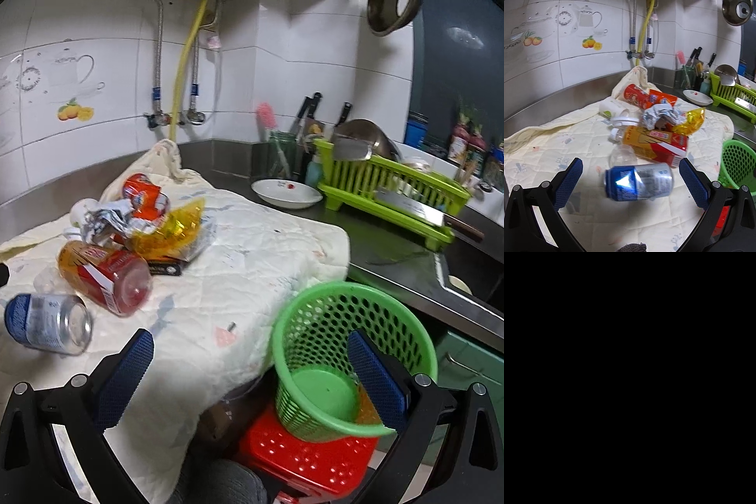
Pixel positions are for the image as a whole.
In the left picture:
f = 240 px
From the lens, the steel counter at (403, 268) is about 41 cm away.
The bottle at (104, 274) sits 22 cm from the camera.
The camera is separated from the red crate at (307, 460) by 32 cm.
